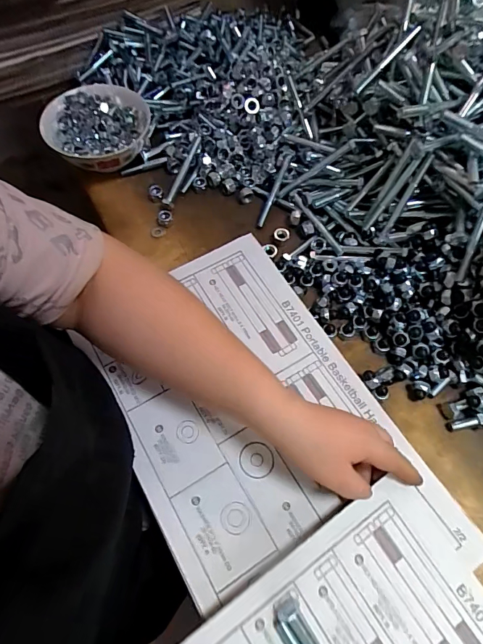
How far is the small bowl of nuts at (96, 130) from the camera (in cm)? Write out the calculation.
Endpoints: (38, 128), (150, 128)
Actual size: about 14.0 cm
Size in the image = 150 - 38 = 112 px
Focal length: about 410 px
Depth = focal length * actual size / size in the image = 410 * 14.0 / 112 = 51.2 cm
